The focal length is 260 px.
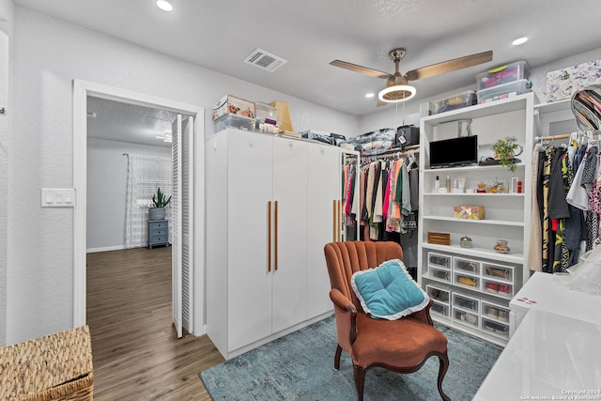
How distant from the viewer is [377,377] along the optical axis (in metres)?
1.89

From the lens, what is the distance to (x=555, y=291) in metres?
1.51

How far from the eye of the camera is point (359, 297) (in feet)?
6.36

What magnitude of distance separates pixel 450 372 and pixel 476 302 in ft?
2.75

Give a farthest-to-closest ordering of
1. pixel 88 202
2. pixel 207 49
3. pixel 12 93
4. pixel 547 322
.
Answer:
pixel 88 202
pixel 207 49
pixel 12 93
pixel 547 322

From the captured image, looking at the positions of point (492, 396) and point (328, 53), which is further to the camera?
point (328, 53)

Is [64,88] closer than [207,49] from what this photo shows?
Yes

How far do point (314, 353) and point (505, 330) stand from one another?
173cm

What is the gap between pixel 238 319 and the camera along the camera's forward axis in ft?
7.09

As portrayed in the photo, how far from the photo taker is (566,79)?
2.07 metres

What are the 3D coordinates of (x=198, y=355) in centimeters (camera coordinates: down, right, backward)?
(130, -86, -221)

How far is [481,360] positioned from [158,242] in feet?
21.4

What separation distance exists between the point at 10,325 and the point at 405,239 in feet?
11.8

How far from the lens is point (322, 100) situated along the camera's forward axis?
137 inches

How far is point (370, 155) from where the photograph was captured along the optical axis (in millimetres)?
3510

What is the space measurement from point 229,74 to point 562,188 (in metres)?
3.10

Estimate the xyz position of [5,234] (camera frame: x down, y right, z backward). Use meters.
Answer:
(0.21, -1.84, -1.64)

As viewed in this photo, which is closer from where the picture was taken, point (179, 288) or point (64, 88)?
point (64, 88)

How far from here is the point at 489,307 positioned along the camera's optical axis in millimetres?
2434

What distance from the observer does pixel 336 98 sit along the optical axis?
3414 millimetres

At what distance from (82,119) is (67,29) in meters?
0.65

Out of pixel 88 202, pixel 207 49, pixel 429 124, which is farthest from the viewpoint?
pixel 88 202

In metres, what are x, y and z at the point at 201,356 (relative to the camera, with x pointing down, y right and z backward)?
(1.30, -0.83, -2.19)
